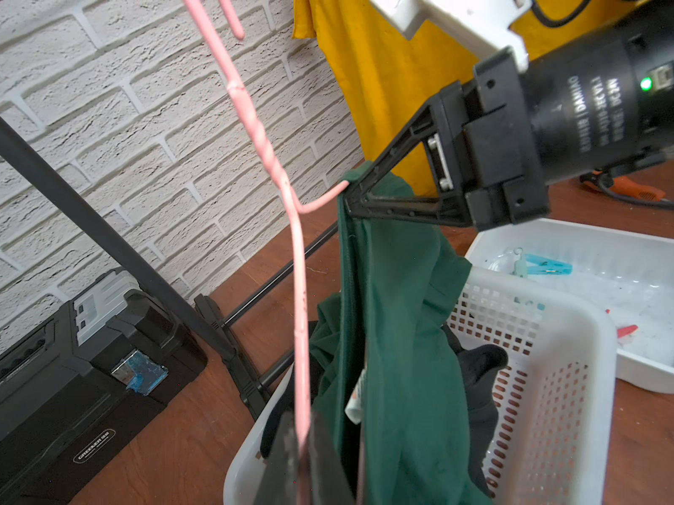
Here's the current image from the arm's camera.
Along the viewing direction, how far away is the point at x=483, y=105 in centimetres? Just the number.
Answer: 13.7
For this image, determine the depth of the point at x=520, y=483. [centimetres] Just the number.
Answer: 28.8
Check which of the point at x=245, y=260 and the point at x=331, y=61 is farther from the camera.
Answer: point at x=245, y=260
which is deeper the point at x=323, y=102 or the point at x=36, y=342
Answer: point at x=323, y=102
